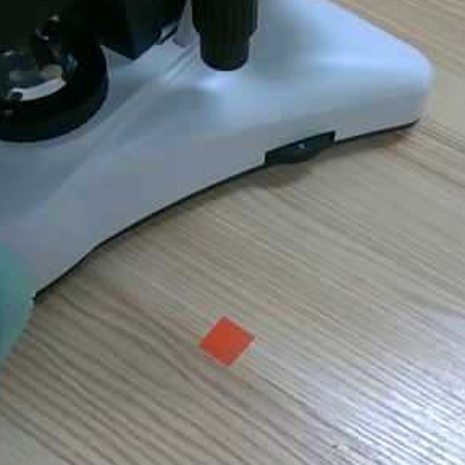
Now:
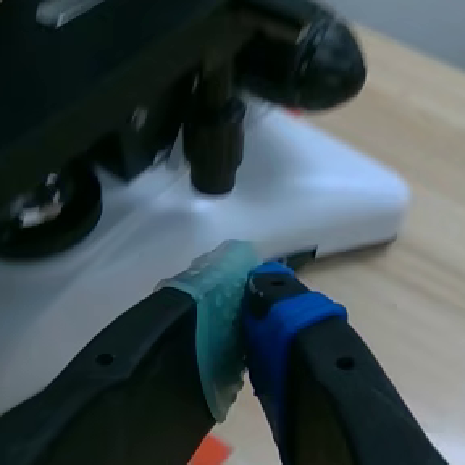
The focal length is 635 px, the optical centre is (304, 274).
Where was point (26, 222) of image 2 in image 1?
[27, 95]
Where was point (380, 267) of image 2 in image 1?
[399, 151]
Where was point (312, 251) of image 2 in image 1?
[329, 134]
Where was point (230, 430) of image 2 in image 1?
[249, 318]
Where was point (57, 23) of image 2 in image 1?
out of view
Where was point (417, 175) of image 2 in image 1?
[438, 57]
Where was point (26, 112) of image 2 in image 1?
out of view
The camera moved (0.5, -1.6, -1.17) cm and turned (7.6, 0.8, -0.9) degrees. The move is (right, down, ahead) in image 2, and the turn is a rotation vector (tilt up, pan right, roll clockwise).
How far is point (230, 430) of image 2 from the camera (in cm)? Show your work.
Same point in image 1: (249, 318)
Lens distortion: small
With the camera's turn undone = (249, 318) rotated by (-7.6, -0.8, 0.9) degrees = (238, 403)
Shift in y = 403 − 430 = -27 px
Pixels from centre = 403 − 274 = 129 px
Depth = (focal length × move down − pixels from centre × move ahead) / shift = (635 × (-1.6) − 129 × (-1.17)) / (-27) = (-1016 − (-150.93)) / (-27) = -865.07 / (-27) = 32.0 cm
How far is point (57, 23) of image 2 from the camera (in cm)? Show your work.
Same point in image 1: out of view, so can't triangulate
Depth ≈ 19.5 cm
